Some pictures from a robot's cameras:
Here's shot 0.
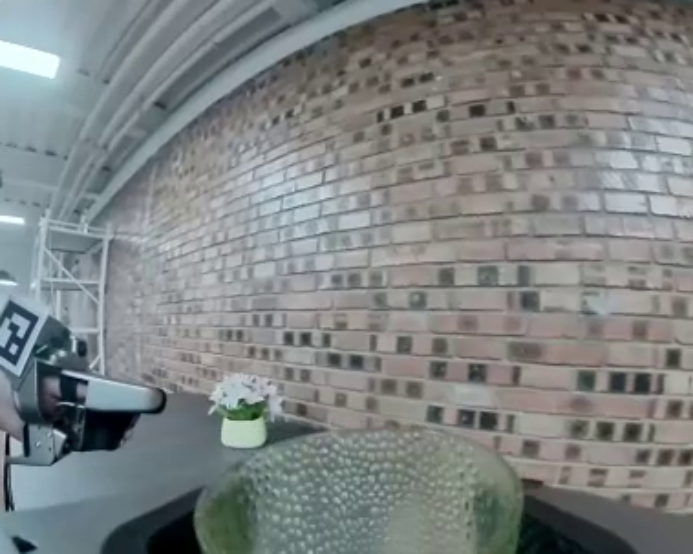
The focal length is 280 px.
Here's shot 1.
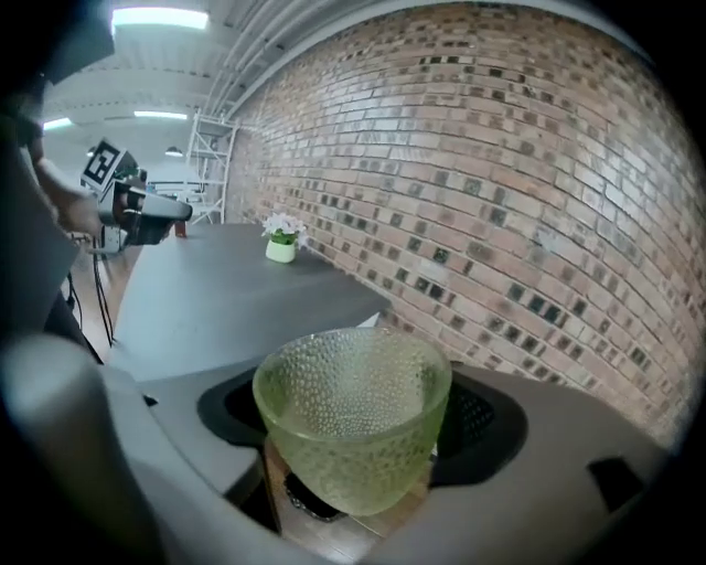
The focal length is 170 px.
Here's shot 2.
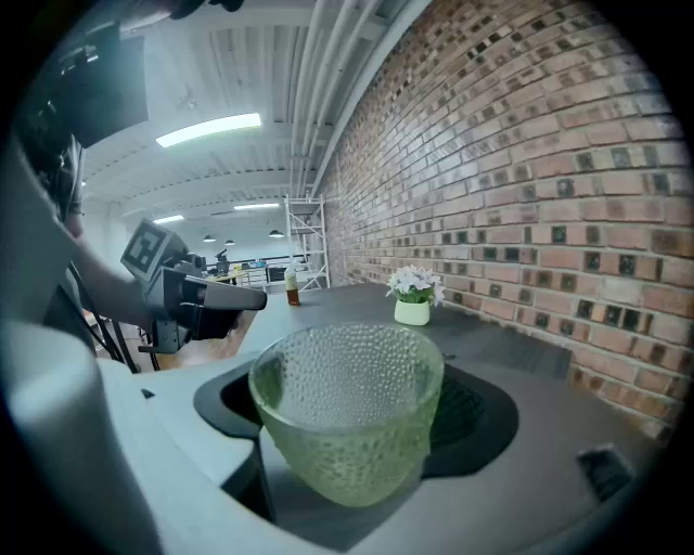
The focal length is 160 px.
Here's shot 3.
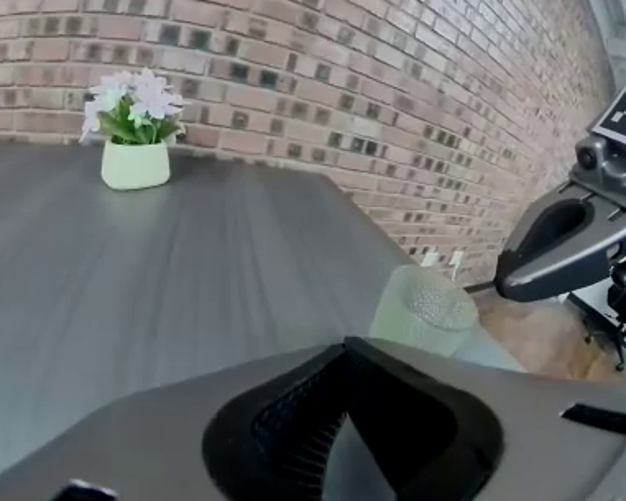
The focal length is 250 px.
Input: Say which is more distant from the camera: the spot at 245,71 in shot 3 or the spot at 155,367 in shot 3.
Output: the spot at 245,71 in shot 3
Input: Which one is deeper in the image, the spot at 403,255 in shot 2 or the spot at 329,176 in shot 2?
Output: the spot at 329,176 in shot 2
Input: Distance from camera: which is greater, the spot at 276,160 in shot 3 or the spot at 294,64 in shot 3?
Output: the spot at 276,160 in shot 3
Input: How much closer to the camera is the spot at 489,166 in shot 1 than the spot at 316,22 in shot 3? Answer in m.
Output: 0.13 m
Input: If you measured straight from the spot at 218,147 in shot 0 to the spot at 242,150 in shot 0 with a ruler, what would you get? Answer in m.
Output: 0.23 m
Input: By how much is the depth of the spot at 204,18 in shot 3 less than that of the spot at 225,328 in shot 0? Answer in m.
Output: 0.66 m
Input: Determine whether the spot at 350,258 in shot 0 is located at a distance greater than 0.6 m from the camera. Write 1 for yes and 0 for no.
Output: 1
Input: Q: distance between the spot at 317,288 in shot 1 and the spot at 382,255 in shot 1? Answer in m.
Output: 0.28 m
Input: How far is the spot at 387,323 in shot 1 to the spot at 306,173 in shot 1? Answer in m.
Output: 0.89 m
